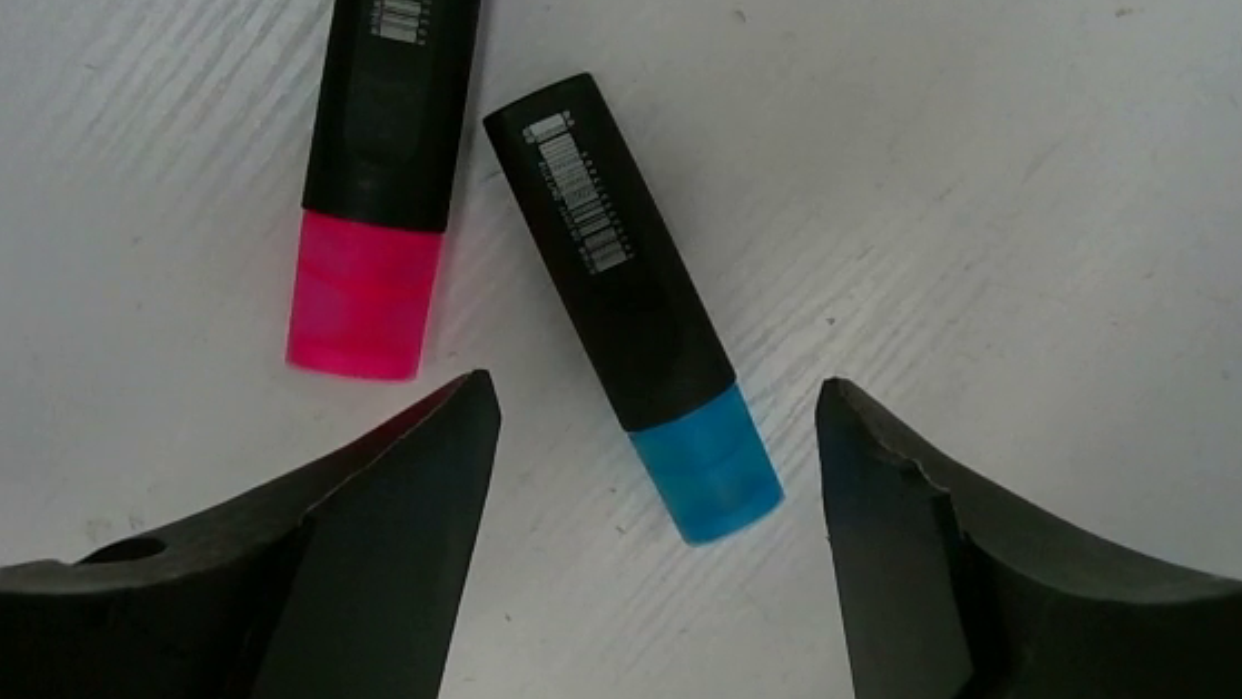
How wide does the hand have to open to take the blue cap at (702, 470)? 25 millimeters
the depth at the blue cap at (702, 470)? 191 millimeters
